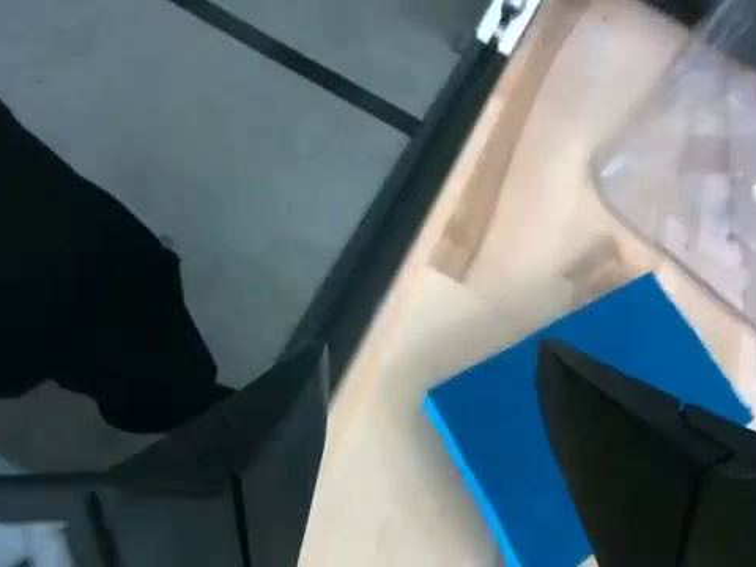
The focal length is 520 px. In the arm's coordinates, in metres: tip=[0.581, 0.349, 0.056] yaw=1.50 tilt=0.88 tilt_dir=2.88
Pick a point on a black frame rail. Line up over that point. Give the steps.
Black frame rail: pixel (366, 284)
Going straight down, the gripper lands at: (390, 429)
Gap right in the image ~ -0.009 m
Gap up in the image ~ 0.047 m
Image right, in the arm's axes = (cos(yaw), sin(yaw)) = (cos(1.50), sin(1.50)) = (0.071, 0.997)
Image up, in the arm's axes = (-sin(yaw), cos(yaw)) = (-0.997, 0.071)
Move = gap right * image right + gap up * image up = -0.009 * (0.071, 0.997) + 0.047 * (-0.997, 0.071) = (-0.047, -0.006) m
Goal = tip + move = (0.581, 0.349) + (-0.047, -0.006) = (0.534, 0.343) m
Distance to move = sqrt((-0.047)**2 + (-0.006)**2) = 0.047 m
Lined up already (within 0.02 m)? 0.047 >= 0.02, so no
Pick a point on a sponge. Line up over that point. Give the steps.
Sponge: pixel (511, 427)
Going straight down, the gripper lands at: (390, 429)
Gap right in the image ~ 0.036 m
Gap up in the image ~ 0.001 m
Image right, in the arm's axes = (cos(yaw), sin(yaw)) = (cos(1.50), sin(1.50)) = (0.071, 0.997)
Image up, in the arm's axes = (-sin(yaw), cos(yaw)) = (-0.997, 0.071)
Move = gap right * image right + gap up * image up = 0.036 * (0.071, 0.997) + 0.001 * (-0.997, 0.071) = (0.002, 0.036) m
Goal = tip + move = (0.581, 0.349) + (0.002, 0.036) = (0.583, 0.385) m
Distance to move = sqrt(0.002**2 + 0.036**2) = 0.036 m
Lined up already (within 0.02 m)? 0.036 >= 0.02, so no
